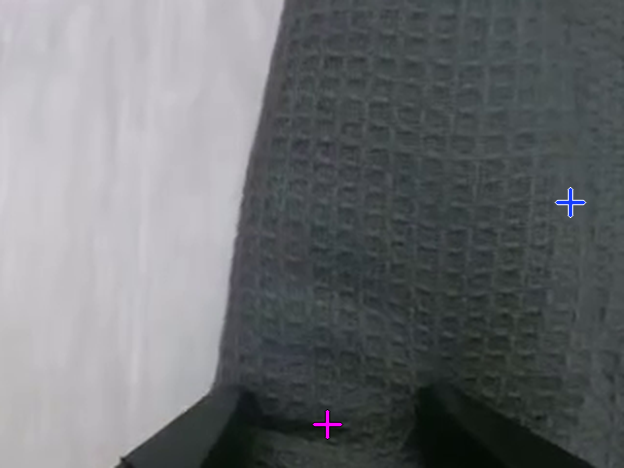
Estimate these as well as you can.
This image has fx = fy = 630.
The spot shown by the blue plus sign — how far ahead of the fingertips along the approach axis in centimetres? 1.2 cm
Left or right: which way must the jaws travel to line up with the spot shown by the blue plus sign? right
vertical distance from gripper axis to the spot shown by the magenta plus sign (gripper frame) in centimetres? 0.1 cm down
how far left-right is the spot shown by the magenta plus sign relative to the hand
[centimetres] 0.2 cm left
